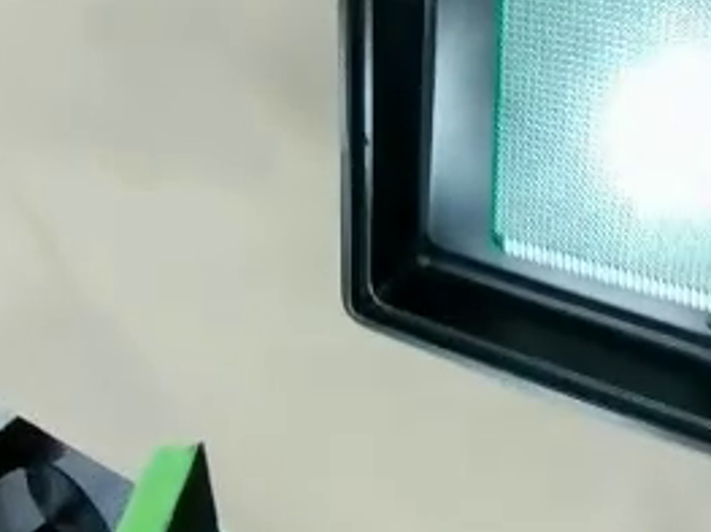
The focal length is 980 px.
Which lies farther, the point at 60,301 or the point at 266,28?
the point at 60,301

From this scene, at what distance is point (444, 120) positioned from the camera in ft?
0.948

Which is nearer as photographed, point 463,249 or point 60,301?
point 463,249

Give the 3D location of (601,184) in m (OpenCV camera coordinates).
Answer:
(0.070, -0.023, 0.269)

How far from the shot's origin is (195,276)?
396mm

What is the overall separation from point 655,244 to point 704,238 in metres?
0.015

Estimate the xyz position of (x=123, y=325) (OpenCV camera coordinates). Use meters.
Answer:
(-0.109, 0.029, 0.446)

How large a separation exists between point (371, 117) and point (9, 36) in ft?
0.692

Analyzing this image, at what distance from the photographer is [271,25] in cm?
31.2

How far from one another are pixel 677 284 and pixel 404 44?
106 millimetres

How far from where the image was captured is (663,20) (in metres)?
0.235

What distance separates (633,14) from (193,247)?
211 millimetres

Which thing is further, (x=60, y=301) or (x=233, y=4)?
(x=60, y=301)

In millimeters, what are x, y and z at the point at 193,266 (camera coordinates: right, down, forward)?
(-67, 0, 394)

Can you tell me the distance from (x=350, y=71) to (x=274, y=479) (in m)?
0.230

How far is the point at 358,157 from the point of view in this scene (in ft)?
0.916

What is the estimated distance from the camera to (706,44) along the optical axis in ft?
0.758

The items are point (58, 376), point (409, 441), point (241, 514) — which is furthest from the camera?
point (58, 376)

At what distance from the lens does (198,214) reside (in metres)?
0.377

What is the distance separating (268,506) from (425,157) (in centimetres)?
22.0

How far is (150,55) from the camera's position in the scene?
35.2 centimetres

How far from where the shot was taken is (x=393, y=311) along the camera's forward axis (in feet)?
1.000

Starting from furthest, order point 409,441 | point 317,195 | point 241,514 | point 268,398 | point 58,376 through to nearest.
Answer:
point 58,376
point 241,514
point 268,398
point 409,441
point 317,195
